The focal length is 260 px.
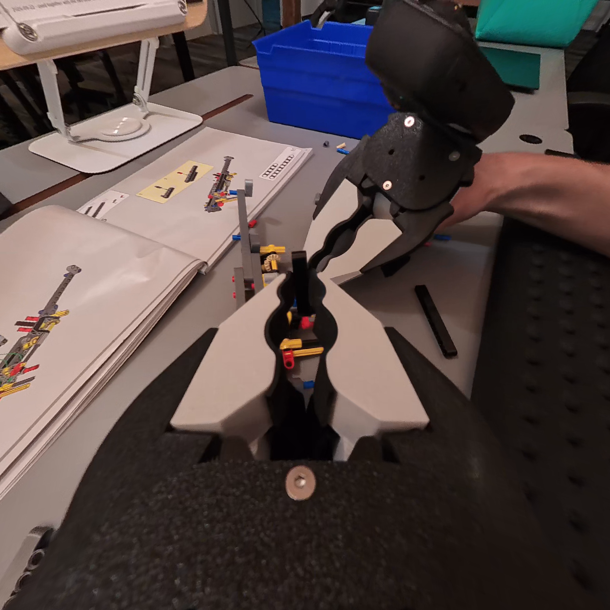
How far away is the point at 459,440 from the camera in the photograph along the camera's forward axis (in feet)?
0.199

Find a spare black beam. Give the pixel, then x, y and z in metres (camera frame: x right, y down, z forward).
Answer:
(435, 320), at (0.110, 0.013, 0.215)

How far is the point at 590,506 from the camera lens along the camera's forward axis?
0.134 metres

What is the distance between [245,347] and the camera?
87mm

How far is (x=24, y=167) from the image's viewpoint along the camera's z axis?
0.354 meters

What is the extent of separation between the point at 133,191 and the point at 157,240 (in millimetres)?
108

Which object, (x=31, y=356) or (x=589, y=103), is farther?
(x=589, y=103)

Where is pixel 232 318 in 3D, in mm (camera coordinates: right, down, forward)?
(-29, 5, 102)

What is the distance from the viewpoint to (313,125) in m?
0.435

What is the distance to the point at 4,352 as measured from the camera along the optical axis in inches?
7.73

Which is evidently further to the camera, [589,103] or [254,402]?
[589,103]

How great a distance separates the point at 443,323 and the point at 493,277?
0.248 ft

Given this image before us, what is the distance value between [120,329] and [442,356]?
25.6 cm

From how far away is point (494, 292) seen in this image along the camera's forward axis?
0.228 m

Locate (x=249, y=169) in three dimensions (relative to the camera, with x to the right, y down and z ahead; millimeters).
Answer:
(-77, -189, 358)

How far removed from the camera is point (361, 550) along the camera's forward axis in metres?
0.042

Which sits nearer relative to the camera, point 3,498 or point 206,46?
point 3,498

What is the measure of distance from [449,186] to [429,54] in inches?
3.34
